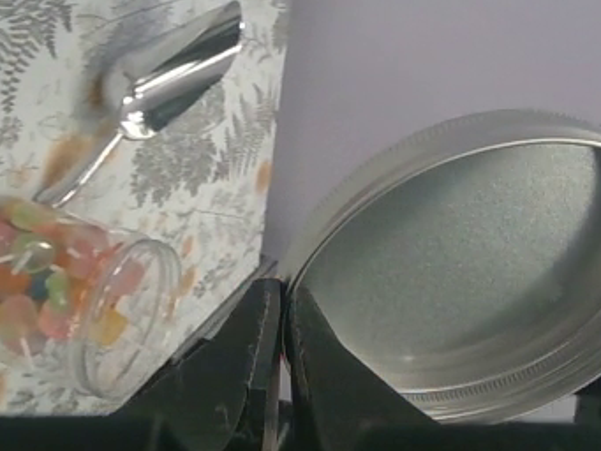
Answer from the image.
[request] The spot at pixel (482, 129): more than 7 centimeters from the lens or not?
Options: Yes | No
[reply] Yes
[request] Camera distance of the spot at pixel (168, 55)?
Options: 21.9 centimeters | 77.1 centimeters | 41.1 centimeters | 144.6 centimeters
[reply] 41.1 centimeters
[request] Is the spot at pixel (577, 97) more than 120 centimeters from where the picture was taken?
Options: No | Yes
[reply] No
